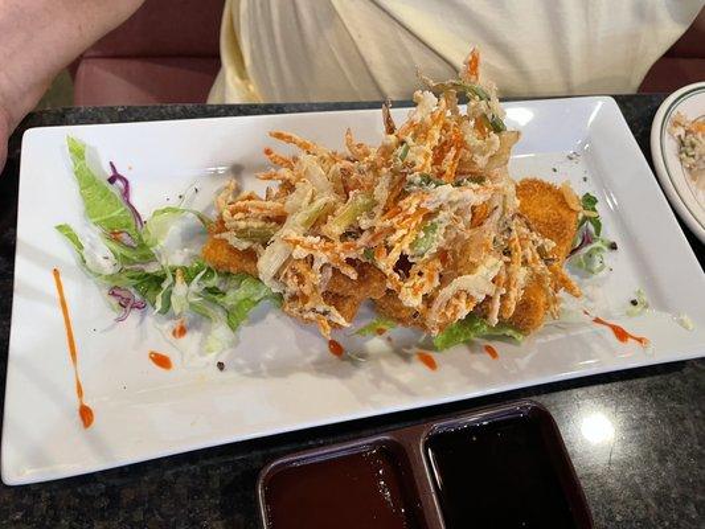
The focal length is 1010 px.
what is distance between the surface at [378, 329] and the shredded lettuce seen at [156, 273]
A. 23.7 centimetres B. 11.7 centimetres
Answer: B.
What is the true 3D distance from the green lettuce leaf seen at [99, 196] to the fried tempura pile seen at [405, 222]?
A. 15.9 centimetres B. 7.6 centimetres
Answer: A.
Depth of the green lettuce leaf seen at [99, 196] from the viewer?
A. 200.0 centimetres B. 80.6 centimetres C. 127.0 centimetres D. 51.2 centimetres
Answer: D.
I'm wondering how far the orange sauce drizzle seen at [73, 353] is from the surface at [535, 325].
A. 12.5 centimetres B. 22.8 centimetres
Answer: B.
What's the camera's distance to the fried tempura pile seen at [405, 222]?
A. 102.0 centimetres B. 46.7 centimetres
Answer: B.
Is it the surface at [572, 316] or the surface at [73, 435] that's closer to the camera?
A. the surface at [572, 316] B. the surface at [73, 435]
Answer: B.
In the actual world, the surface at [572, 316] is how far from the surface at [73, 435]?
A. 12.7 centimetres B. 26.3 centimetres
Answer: B.
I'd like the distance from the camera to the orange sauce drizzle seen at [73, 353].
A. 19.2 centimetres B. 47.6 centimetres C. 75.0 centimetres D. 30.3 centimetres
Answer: B.
